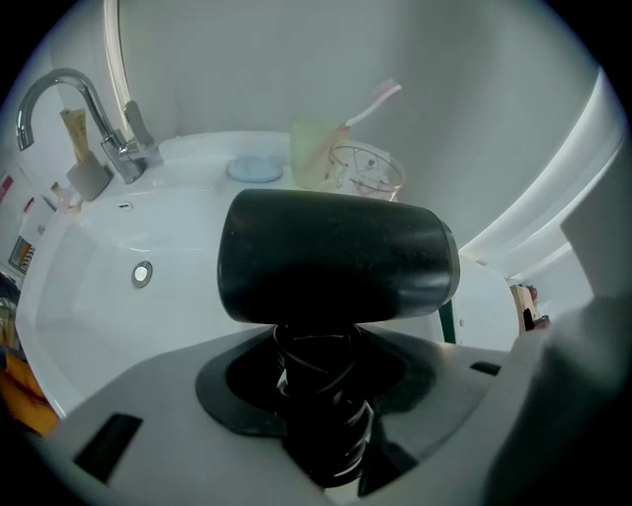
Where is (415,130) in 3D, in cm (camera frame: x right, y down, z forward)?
(29.8, -36.8, 32.5)

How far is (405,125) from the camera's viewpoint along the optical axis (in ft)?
1.039

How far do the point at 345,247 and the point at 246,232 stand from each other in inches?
1.88

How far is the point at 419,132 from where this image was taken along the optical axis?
1.073ft

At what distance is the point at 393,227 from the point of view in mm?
74

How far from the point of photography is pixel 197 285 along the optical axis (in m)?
0.183

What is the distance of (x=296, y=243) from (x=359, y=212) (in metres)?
0.037

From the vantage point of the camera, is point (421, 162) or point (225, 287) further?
point (421, 162)

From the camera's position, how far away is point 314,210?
0.073 meters

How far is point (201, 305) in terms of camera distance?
17.3 cm

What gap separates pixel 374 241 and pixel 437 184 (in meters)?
0.542

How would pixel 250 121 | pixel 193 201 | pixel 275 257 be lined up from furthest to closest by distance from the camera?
1. pixel 250 121
2. pixel 193 201
3. pixel 275 257

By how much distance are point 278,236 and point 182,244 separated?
24.8 cm

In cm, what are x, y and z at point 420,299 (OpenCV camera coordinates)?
(6.3, 2.9, 7.8)

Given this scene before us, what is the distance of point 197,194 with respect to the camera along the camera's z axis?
0.235 meters

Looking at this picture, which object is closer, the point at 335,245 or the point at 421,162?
the point at 335,245

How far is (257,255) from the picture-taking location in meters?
0.066
